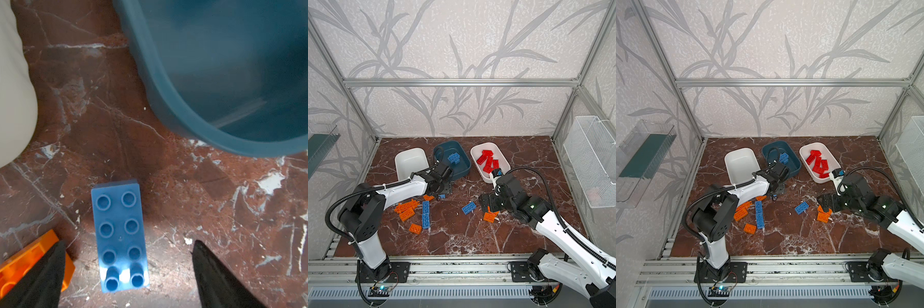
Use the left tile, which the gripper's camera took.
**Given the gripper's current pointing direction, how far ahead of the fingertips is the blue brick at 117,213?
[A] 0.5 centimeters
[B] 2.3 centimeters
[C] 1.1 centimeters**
B

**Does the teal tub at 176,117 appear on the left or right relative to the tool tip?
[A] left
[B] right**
B

